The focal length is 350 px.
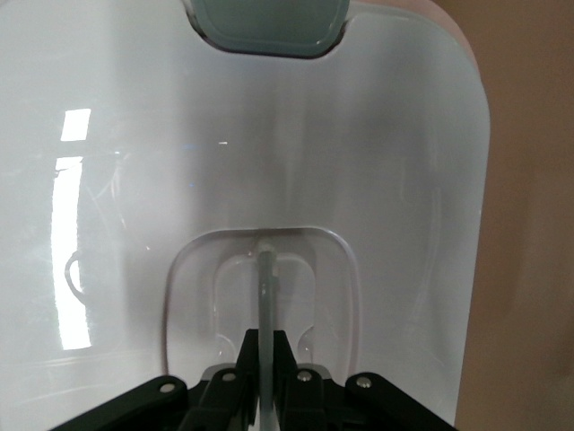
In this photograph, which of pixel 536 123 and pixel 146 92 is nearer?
pixel 146 92

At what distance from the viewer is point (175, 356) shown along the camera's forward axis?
0.661 feet

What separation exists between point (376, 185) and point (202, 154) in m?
0.110

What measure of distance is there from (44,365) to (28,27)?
0.166 m

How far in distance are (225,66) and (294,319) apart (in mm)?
155

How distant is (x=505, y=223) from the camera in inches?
14.72

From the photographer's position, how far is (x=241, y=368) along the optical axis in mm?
124

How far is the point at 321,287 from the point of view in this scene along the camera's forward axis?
228 mm

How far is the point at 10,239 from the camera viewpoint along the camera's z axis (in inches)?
6.52

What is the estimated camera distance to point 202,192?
194mm

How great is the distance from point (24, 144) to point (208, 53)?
0.321 feet

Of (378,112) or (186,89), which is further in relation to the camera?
(378,112)

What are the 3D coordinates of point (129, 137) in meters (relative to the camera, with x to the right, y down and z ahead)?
(-0.083, -0.042, 0.180)

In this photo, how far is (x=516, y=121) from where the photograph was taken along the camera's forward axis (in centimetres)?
35.3

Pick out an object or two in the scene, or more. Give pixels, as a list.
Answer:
- clear handle [266, 278]

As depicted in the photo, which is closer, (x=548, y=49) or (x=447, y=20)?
(x=447, y=20)

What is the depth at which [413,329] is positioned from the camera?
0.839ft

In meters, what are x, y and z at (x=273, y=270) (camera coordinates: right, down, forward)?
(-0.009, 0.027, 0.182)
